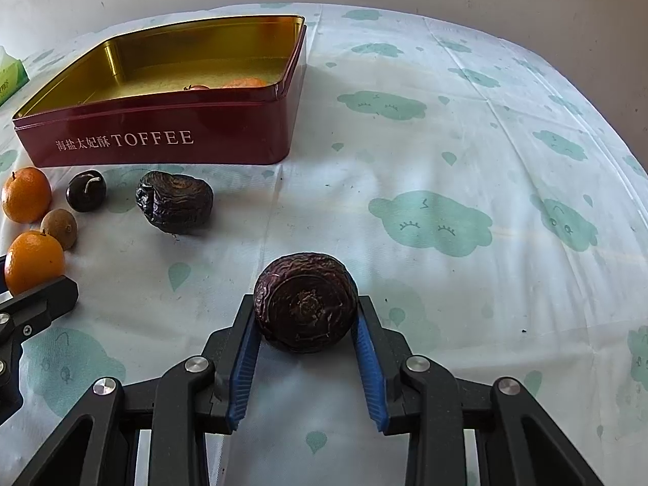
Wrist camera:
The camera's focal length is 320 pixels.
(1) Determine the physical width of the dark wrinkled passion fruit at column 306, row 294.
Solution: 36 millimeters
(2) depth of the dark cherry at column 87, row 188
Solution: 152 millimeters
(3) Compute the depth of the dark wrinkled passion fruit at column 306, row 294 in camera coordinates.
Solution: 104 millimeters
